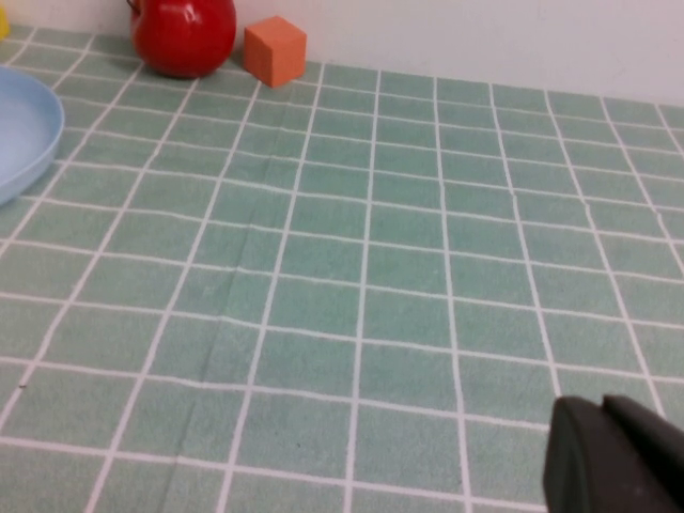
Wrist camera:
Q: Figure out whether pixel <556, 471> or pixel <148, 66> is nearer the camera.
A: pixel <556, 471>
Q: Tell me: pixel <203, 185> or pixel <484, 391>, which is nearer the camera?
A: pixel <484, 391>
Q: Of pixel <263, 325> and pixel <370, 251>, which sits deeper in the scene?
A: pixel <370, 251>
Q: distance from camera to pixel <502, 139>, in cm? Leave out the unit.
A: 52.4
